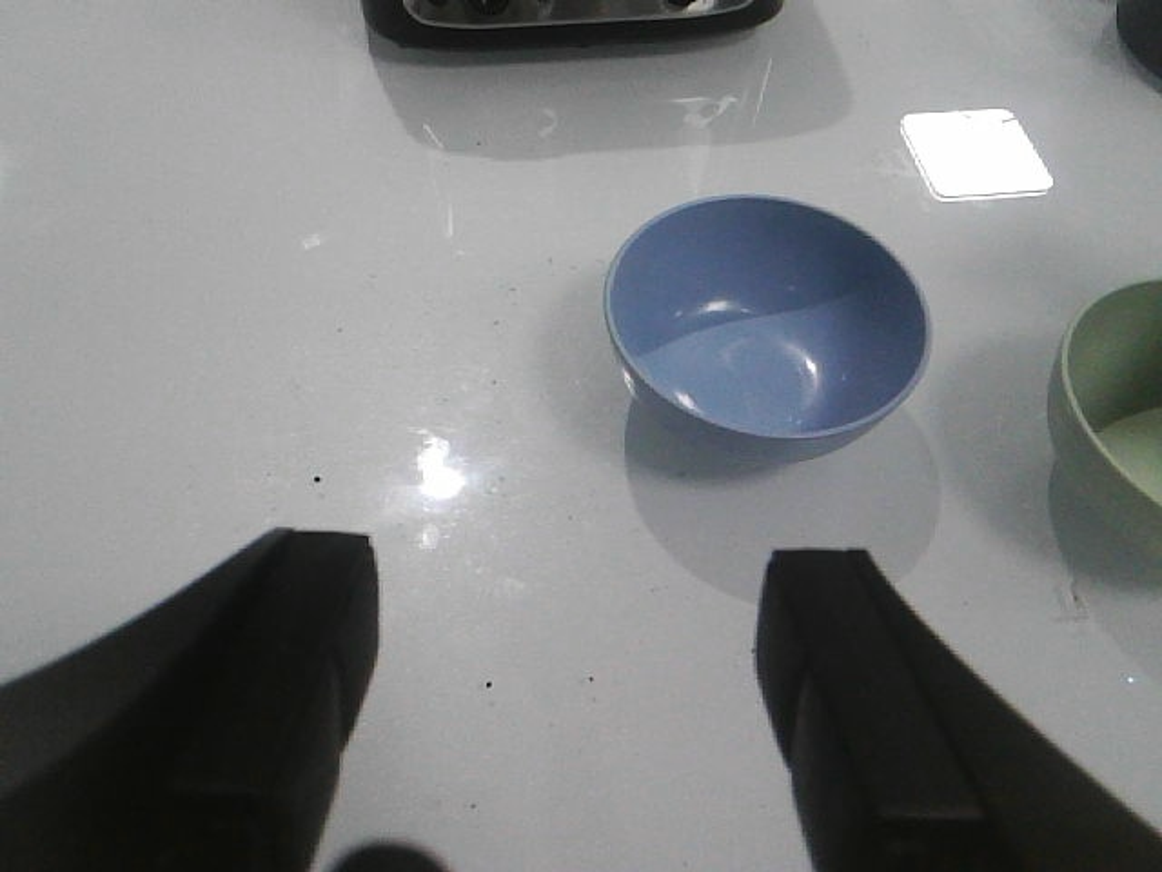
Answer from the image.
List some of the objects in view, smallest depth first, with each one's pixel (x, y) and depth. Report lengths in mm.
1. black plastic object: [897, 756], 77 mm
2. black plastic object: [209, 731], 80 mm
3. green bowl: [1104, 395], 394 mm
4. blue bowl: [779, 329], 428 mm
5. white square sticker: [959, 155], 513 mm

